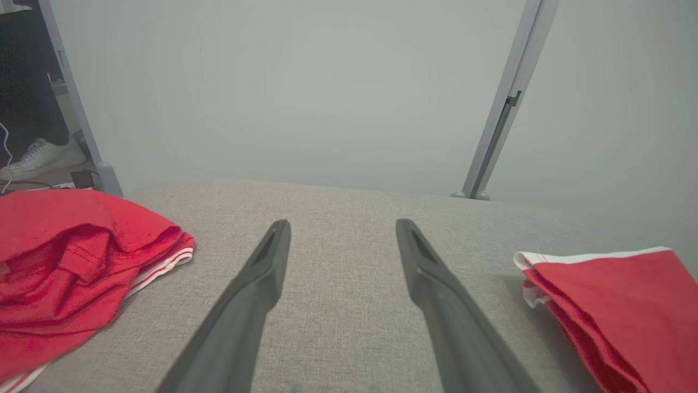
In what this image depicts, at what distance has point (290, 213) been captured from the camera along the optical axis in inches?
12.97

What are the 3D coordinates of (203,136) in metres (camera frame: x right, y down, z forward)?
(-0.354, -0.175, 0.645)

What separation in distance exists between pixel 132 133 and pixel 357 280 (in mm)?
714

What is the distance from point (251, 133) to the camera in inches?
25.26

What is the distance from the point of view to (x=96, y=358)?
0.166 meters

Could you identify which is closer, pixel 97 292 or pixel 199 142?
pixel 97 292

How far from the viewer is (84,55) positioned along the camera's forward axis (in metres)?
0.544

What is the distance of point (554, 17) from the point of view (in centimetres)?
52.0

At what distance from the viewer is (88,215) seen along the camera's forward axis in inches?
7.94

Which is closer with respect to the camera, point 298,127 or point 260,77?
point 260,77

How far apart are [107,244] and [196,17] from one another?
53.2 centimetres

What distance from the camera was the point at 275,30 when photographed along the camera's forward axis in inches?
21.02

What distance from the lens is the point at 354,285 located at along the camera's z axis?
0.232m

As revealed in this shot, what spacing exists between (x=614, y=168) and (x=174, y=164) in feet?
3.783

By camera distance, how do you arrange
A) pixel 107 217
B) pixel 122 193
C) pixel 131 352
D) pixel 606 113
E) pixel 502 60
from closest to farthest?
pixel 131 352, pixel 107 217, pixel 502 60, pixel 606 113, pixel 122 193

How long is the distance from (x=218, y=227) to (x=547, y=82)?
0.725m

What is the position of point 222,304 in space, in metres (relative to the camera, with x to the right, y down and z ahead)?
(-0.031, 0.024, 0.066)

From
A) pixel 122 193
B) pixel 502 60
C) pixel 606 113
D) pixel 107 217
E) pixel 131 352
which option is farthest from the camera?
pixel 122 193

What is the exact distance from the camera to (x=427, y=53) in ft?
1.820

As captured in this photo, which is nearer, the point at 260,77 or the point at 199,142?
the point at 260,77

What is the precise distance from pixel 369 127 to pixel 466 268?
455 mm

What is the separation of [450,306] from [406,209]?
300mm

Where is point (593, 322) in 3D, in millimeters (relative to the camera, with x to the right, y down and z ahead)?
(160, 74, 168)
